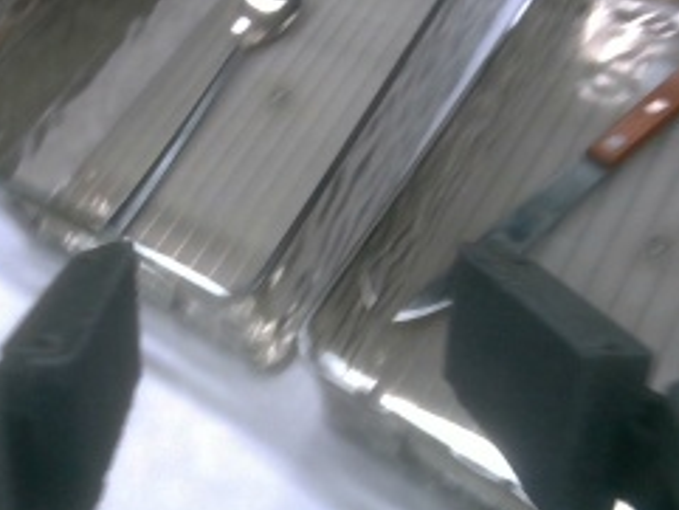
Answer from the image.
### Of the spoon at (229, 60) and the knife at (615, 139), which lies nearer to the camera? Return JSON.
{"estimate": "knife"}

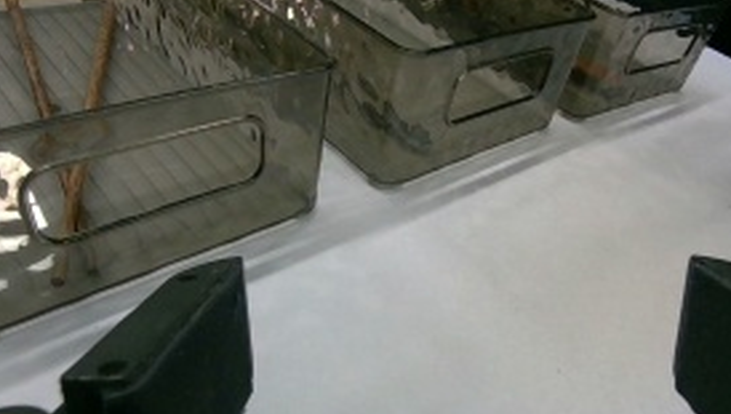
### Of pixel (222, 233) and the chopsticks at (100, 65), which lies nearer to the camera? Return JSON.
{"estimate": "pixel (222, 233)"}

